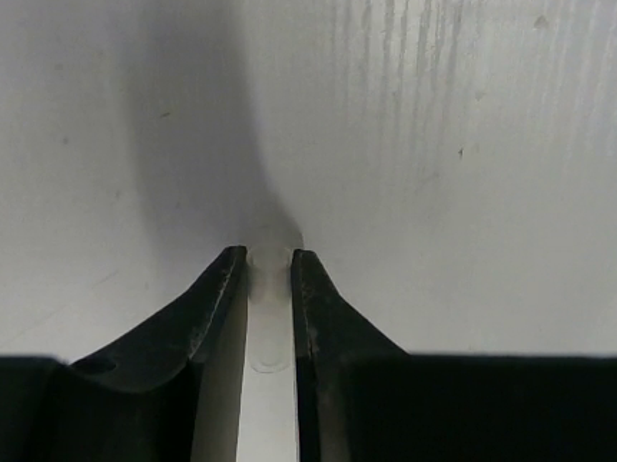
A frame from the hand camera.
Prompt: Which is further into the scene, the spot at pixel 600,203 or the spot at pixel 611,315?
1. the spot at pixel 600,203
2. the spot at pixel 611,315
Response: 2. the spot at pixel 611,315

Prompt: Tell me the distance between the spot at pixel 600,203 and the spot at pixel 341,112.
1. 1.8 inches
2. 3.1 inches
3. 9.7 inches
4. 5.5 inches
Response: 2. 3.1 inches

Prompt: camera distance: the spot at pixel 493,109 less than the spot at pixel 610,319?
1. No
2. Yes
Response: 2. Yes

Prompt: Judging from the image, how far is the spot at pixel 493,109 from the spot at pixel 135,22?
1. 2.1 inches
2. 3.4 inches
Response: 2. 3.4 inches

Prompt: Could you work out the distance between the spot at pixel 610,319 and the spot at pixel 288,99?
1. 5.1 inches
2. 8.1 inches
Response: 1. 5.1 inches

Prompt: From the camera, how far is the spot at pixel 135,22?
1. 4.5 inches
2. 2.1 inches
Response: 1. 4.5 inches

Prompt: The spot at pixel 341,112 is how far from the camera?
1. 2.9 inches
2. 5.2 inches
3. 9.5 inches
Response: 2. 5.2 inches

